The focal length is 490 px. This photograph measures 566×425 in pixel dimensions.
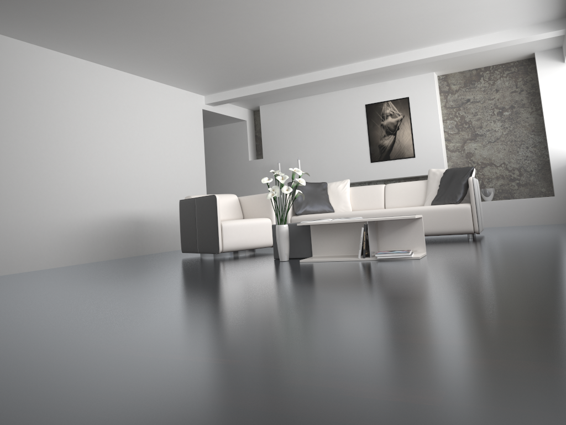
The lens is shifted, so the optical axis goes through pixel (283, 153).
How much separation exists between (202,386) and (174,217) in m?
6.25

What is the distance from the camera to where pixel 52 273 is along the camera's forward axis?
471 cm

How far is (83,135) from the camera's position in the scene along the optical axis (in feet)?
19.5

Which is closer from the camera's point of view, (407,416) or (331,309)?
(407,416)

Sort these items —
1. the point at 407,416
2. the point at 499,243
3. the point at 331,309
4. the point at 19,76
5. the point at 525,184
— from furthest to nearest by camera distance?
the point at 525,184, the point at 19,76, the point at 499,243, the point at 331,309, the point at 407,416

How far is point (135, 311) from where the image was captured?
2229mm

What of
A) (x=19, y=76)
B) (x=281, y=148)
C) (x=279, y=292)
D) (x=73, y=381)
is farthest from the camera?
(x=281, y=148)

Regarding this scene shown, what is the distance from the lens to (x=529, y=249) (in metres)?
3.72

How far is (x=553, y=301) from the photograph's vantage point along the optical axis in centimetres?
181

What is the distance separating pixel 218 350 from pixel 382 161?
22.7 feet

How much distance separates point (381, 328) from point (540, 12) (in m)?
5.31

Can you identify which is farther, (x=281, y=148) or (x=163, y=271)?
(x=281, y=148)

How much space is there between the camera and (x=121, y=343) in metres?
1.64

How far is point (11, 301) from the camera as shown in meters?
2.87

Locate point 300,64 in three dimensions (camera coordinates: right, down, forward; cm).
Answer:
(26, -127, 692)

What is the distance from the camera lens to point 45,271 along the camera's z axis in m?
4.98

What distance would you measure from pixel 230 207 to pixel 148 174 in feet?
5.51

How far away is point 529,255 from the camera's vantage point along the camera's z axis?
332 cm

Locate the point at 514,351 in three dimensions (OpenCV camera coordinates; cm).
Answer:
(59, 50, 125)

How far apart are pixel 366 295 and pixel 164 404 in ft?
4.34

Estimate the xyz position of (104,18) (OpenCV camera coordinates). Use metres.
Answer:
(-1.82, -1.38, 4.95)

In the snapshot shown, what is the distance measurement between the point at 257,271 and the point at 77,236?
3.09 m

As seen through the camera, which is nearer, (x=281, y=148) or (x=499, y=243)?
(x=499, y=243)
